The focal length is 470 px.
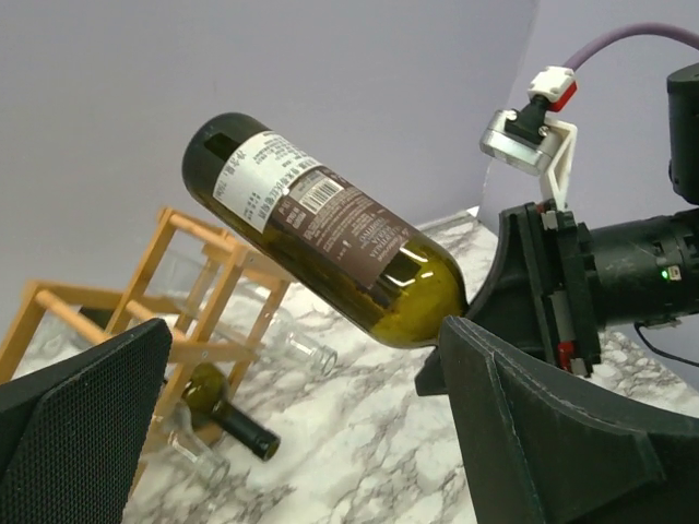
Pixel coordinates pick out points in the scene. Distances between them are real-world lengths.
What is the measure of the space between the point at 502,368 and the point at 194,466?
0.362 m

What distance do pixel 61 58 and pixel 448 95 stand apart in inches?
22.13

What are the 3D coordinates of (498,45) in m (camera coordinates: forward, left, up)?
(0.782, -0.241, 0.353)

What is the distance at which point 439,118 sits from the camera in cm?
81.3

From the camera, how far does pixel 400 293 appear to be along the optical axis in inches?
11.06

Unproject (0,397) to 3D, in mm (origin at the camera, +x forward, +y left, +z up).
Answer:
(81, 63, -25)

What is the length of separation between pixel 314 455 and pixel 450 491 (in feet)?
0.524

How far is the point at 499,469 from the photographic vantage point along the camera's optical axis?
4.03 inches

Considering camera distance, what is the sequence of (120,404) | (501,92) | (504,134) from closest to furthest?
(120,404) < (504,134) < (501,92)

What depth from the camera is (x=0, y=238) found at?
552mm

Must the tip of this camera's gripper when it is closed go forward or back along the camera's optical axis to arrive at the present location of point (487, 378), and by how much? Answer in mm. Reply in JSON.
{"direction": "back", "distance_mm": 39}

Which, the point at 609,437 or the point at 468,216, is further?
the point at 468,216

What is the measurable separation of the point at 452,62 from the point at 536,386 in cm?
75.8

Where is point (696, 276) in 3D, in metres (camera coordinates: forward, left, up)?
(0.241, -0.172, -0.007)

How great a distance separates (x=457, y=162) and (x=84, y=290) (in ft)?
2.236

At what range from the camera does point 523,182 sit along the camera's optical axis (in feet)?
2.952

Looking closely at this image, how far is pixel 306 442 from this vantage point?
56.4 centimetres

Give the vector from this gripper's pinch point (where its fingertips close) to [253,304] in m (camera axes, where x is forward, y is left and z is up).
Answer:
(0.407, 0.099, -0.029)

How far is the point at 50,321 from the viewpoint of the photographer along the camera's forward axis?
0.474 metres

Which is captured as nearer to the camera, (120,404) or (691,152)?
(120,404)

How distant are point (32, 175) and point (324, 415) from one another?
0.453 metres

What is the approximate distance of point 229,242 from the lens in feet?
1.550

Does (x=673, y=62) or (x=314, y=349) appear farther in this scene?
(x=673, y=62)

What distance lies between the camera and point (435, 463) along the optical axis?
0.557 m

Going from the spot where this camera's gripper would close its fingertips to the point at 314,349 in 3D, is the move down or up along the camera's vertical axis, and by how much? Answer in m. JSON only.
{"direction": "down", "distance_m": 0.070}

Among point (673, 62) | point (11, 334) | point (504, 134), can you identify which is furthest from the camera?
point (673, 62)

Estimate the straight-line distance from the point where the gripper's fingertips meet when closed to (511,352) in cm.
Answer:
6.4
